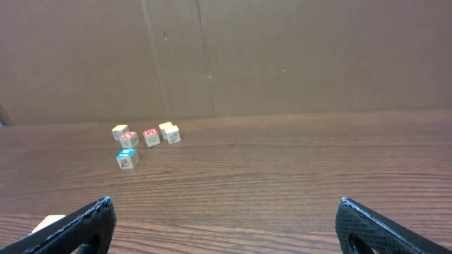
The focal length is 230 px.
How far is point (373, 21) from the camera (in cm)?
48.5
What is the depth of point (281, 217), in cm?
31.2
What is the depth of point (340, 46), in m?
0.519
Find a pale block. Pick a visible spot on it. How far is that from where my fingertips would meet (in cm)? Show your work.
Where the fingertips would meet: pixel (223, 210), depth ~ 9.5 cm
Pale block: pixel (129, 140), depth ~ 53.2 cm
Ahead = object depth - fingertip depth = 53.2 - 9.5 = 43.7 cm
Right of the fingertips ~ -22.0 cm
Down from the fingertips ~ -0.2 cm
Distance = sqrt(ahead**2 + right**2 + down**2) = sqrt(43.7**2 + (-22.0)**2 + (-0.2)**2) = 48.9 cm
